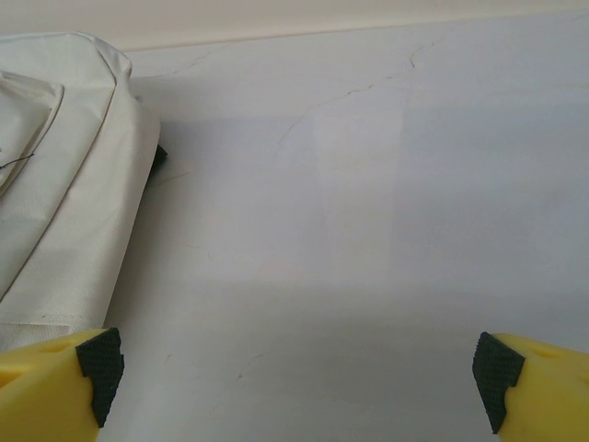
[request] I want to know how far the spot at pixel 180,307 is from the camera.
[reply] approximately 18.8 centimeters
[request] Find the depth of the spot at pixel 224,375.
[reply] approximately 16.1 centimeters
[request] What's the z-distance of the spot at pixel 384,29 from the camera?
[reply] approximately 36.3 centimeters
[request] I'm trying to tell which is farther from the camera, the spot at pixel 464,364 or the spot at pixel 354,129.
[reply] the spot at pixel 354,129
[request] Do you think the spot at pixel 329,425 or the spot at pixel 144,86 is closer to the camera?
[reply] the spot at pixel 329,425
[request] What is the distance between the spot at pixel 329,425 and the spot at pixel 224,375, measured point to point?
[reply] approximately 5.1 centimeters
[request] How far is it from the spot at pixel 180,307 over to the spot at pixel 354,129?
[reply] approximately 17.0 centimeters
